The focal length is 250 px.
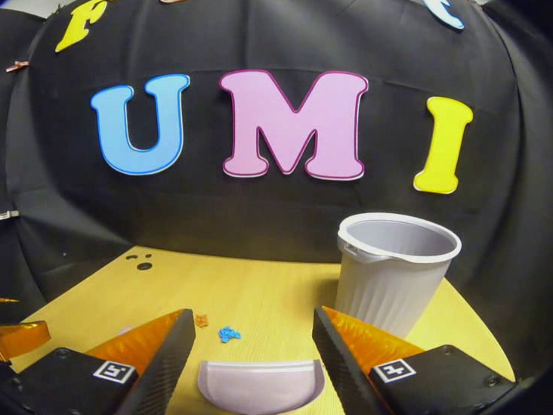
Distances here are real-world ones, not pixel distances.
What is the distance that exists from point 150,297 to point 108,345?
0.377 meters

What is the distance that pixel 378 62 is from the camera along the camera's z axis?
42.9 centimetres

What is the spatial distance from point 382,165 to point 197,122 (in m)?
0.454

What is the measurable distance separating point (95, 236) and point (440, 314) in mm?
945

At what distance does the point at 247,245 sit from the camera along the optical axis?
63.4 centimetres

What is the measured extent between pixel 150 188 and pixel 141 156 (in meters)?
0.102

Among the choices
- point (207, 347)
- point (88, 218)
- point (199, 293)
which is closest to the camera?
point (207, 347)

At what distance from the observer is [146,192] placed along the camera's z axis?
0.577m

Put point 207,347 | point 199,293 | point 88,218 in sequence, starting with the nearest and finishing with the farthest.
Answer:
point 207,347 → point 199,293 → point 88,218

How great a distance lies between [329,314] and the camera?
0.130 metres

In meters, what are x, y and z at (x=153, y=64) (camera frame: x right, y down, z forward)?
(-0.293, -0.405, 0.442)

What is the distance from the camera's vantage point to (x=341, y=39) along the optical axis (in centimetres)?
41.1

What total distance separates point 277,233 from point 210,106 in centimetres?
38.8

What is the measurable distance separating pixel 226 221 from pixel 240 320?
307 millimetres

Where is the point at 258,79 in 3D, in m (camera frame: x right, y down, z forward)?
(-0.033, -0.319, 0.464)

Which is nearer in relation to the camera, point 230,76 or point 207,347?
point 207,347

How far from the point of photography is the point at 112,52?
406mm

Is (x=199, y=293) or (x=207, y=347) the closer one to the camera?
(x=207, y=347)

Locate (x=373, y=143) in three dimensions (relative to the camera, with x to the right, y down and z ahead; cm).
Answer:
(23.2, -17.0, 52.1)

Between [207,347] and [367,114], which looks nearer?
[207,347]

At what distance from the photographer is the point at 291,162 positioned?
1.779 ft

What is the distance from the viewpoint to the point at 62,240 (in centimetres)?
55.4

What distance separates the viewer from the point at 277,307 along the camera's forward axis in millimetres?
407
